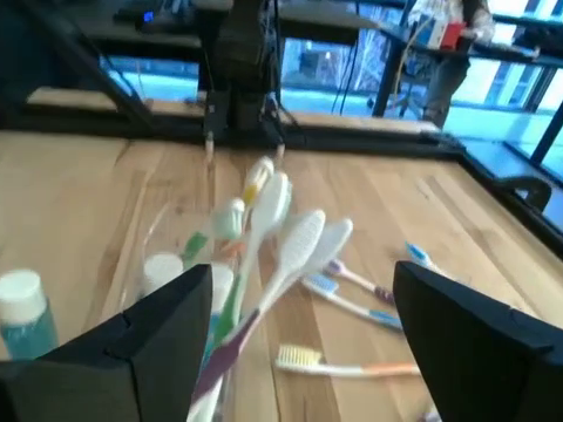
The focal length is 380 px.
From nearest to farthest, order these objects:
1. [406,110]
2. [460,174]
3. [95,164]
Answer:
[95,164] < [460,174] < [406,110]

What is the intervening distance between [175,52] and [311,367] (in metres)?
0.797

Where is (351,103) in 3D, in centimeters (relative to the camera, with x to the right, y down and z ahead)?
(57.9, -89.3, 316.7)

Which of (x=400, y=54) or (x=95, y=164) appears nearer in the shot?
(x=95, y=164)

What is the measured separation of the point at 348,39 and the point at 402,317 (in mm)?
961

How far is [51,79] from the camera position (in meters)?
0.648

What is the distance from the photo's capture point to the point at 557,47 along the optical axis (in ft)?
7.807

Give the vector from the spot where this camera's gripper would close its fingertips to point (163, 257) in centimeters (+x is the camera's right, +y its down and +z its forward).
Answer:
(-7.8, 0.9, 11.4)

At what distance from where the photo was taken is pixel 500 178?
0.563 metres

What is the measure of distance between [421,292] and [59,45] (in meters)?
0.534

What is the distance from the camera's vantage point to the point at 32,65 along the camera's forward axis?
584 millimetres

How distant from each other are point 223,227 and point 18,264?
0.835 ft

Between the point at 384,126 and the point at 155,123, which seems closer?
the point at 155,123

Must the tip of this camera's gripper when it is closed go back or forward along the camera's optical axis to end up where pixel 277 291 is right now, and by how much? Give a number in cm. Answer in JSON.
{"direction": "forward", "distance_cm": 7.3}

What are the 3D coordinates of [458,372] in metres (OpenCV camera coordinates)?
(0.036, 0.033, 0.077)

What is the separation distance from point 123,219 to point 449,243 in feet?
1.213

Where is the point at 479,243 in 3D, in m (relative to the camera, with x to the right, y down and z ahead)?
(0.237, 0.039, 0.457)

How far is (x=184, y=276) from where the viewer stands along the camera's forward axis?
94 mm

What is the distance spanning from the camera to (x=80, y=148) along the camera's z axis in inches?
19.85

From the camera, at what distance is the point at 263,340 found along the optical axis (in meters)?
0.300

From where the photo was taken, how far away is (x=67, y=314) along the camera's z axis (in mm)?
293

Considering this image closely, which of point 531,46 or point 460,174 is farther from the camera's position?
point 531,46

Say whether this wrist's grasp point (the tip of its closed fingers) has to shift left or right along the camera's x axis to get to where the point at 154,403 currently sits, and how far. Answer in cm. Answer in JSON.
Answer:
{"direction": "left", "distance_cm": 3.0}

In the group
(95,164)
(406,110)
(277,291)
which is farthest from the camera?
(406,110)

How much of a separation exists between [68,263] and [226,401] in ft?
0.634

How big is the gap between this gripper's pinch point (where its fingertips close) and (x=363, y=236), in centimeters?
33.9

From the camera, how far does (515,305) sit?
1.237ft
